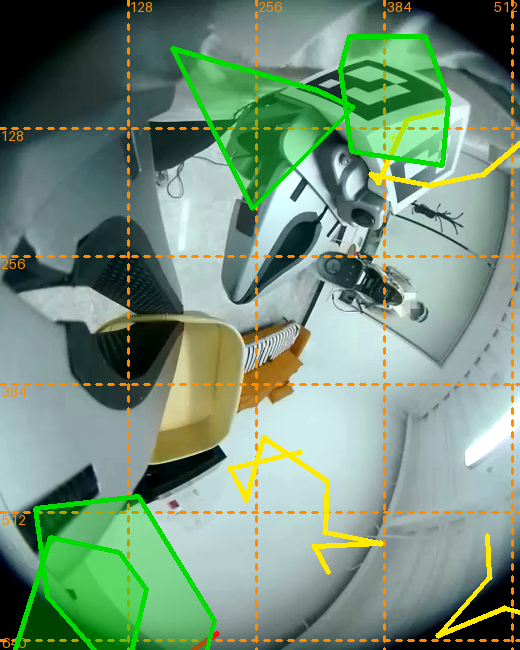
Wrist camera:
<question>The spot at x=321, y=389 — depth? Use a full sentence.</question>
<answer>From the viewpoint of this photo, the spot at x=321, y=389 is 2.20 meters away.</answer>
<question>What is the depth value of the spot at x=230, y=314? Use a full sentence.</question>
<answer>In camera coordinates, the spot at x=230, y=314 has a depth of 1.65 meters.</answer>
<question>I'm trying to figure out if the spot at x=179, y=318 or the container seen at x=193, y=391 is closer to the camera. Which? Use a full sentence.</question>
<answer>Checking the spot at x=179, y=318 against the container seen at x=193, y=391, the one with less depth is the spot at x=179, y=318.</answer>
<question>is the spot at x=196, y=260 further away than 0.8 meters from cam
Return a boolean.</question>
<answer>True</answer>
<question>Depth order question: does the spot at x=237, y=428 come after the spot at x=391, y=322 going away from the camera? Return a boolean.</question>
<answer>False</answer>
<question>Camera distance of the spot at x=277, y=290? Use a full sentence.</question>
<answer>The distance between the lens and the spot at x=277, y=290 is 2.01 meters.</answer>
